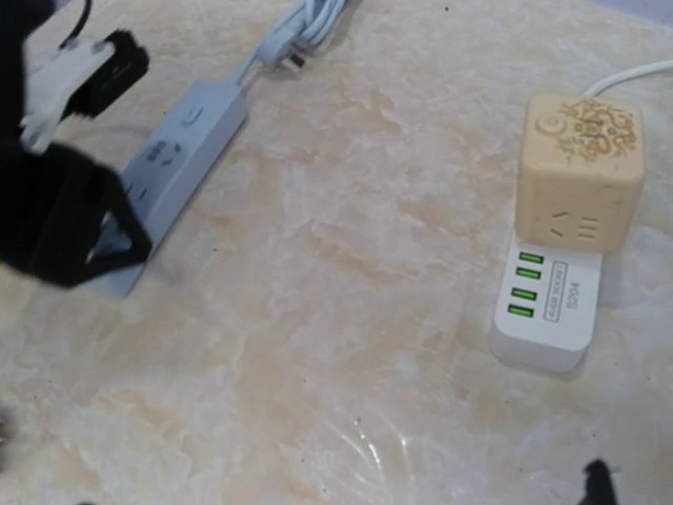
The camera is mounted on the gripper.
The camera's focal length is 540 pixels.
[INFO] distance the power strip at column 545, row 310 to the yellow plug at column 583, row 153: 7.9 cm
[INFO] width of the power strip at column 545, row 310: 4.8 cm
